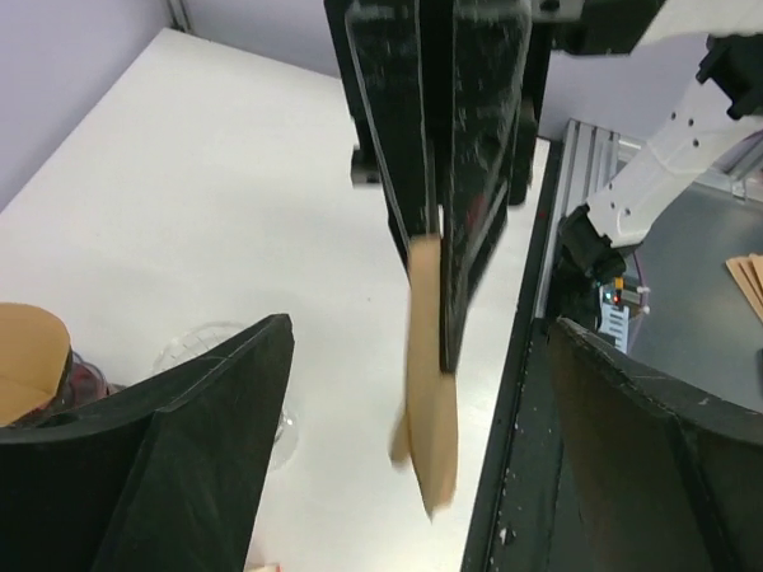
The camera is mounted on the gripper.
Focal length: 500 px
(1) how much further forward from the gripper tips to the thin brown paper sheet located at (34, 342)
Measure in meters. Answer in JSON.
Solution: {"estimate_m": 0.109}
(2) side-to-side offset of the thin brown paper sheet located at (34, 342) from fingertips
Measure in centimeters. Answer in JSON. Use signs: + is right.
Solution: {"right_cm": -28.4}
